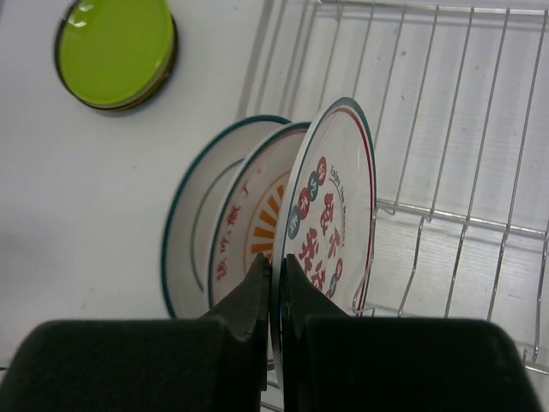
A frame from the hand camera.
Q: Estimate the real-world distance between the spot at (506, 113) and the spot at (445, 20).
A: 11.2 centimetres
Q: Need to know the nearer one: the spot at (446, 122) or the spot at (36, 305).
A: The spot at (446, 122)
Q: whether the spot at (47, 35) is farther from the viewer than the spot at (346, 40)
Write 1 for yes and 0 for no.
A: 1
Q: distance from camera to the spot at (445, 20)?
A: 33.4 centimetres
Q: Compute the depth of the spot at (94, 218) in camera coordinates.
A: 40.8 centimetres
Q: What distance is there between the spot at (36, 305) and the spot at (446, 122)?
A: 50.5 centimetres
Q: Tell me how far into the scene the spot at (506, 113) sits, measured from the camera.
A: 30.9 centimetres
